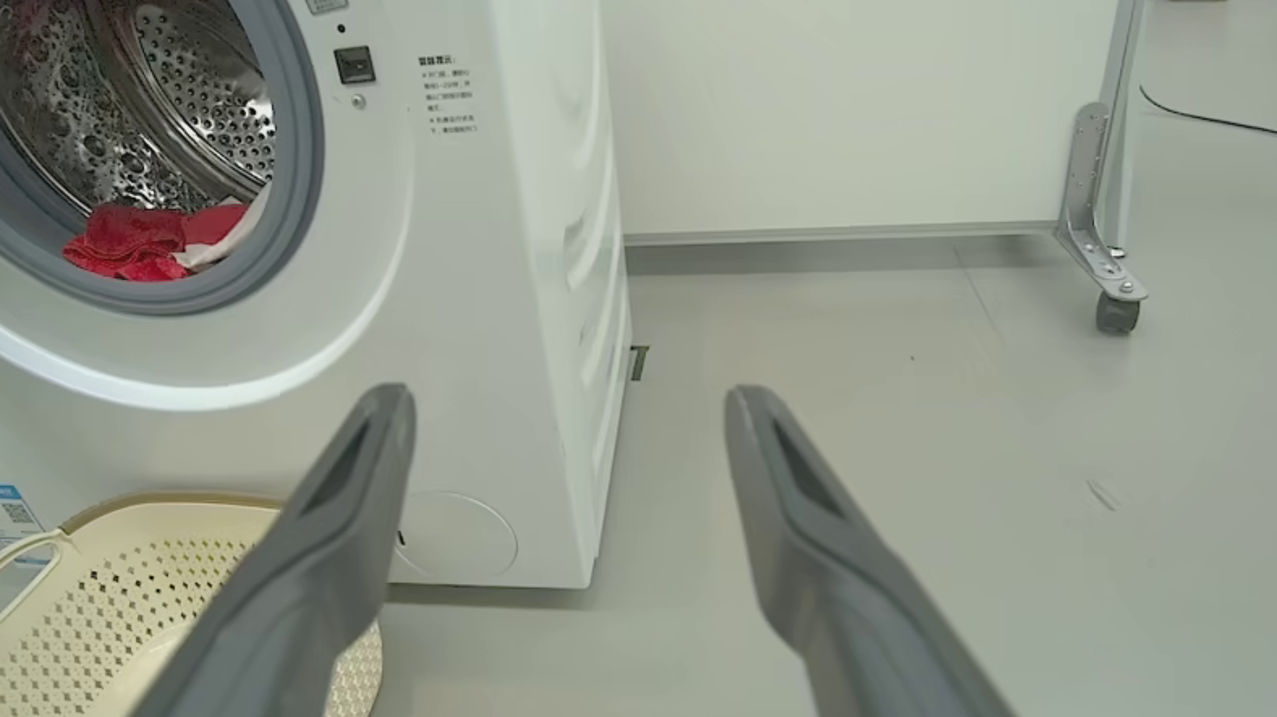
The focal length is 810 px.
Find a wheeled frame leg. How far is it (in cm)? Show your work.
Position in the image: (1117, 309)
Edge pixels: (1074, 133), (1115, 332)
Size in the image = sqrt((1115 - 1074)^2 + (332 - 133)^2) = 203 px
True size ≈ 24.7 cm
Distance = focal length * true size / size in the image = 810 * 24.7 / 203 = 98.6 cm
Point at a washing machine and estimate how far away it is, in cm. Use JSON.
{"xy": [334, 18], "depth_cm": 45.7}
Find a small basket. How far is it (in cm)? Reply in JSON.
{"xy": [31, 682], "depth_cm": 58.6}
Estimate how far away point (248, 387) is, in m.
0.608
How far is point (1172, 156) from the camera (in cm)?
132.5
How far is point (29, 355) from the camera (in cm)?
62.8
